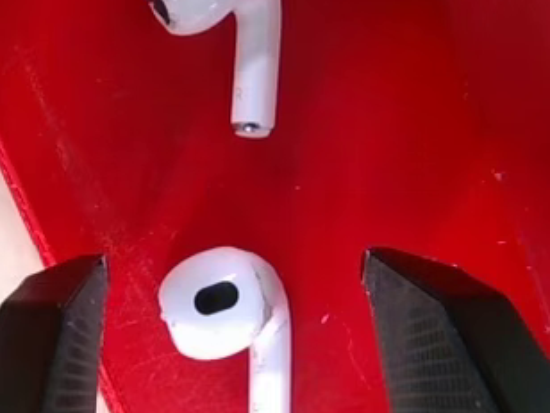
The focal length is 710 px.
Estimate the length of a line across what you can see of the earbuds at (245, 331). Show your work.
Physical span ≈ 2.8 cm
Opposite edges: (183, 261), (290, 383)
Span in the image = √((290 − 183)² + (383 − 261)²) = 162 px
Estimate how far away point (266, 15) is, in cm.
10.9
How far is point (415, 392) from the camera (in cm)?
8.4
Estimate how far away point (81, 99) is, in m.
0.117
